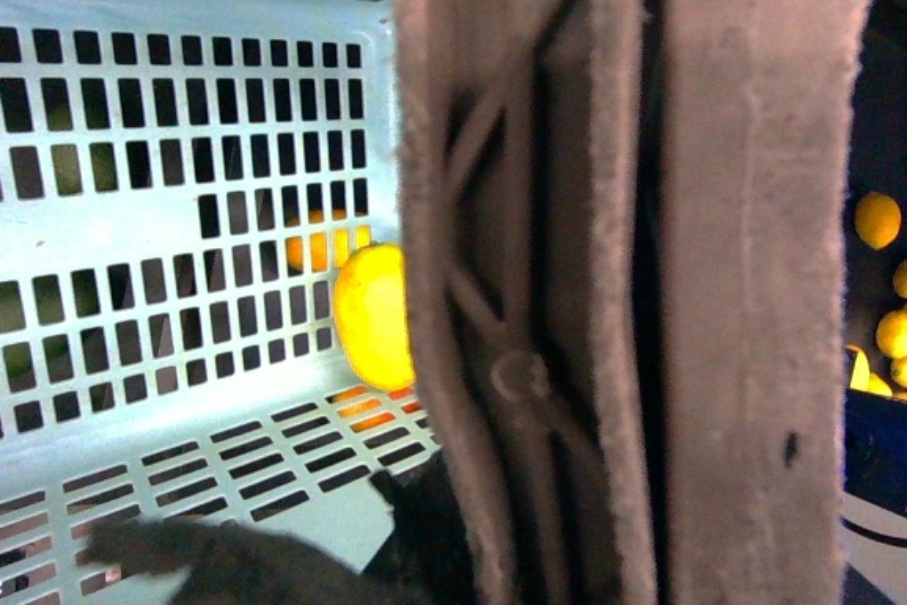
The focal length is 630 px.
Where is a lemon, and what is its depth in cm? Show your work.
Location: (374, 316)
Edges: (365, 246), (378, 388)
Size in the image = sqrt((378 - 365)^2 + (388 - 246)^2) = 143 px
True size ≈ 7.7 cm
Depth = focal length * true size / size in the image = 630 * 7.7 / 143 = 33.9 cm
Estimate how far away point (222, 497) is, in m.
0.268
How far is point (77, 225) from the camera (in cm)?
27.2
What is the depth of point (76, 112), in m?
0.266
